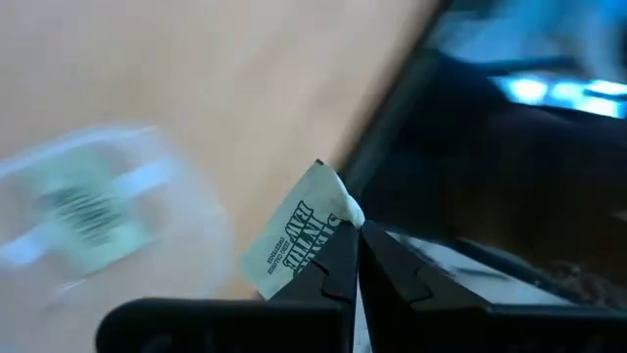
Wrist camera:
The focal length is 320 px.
The spot at pixel (x=196, y=238) or the spot at pixel (x=1, y=251): which one is farther away from the camera?

The spot at pixel (x=196, y=238).

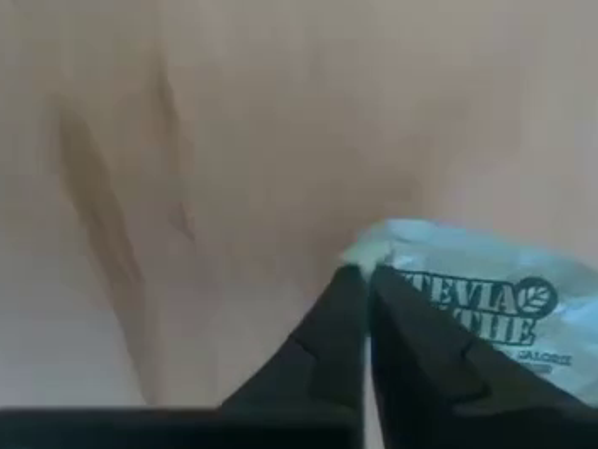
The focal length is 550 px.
The spot at pixel (x=4, y=212) or the Stevia packet at pixel (x=524, y=329): which one is farther away from the camera?

The Stevia packet at pixel (x=524, y=329).

